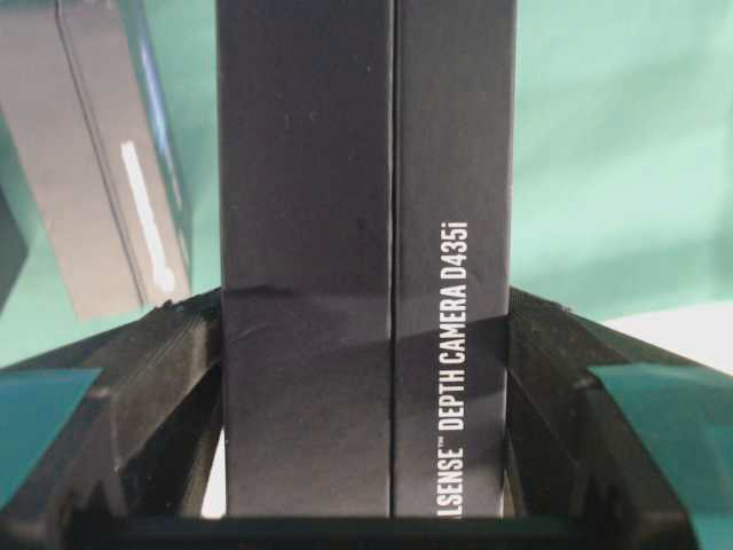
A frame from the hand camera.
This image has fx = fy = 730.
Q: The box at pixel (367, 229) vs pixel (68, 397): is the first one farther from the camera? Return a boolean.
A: True
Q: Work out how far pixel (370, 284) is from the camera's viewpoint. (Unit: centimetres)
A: It's roughly 13.2 centimetres from the lens.
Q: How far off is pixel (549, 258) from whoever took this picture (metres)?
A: It's about 0.489 metres away.
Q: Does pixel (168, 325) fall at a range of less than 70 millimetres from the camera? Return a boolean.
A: False
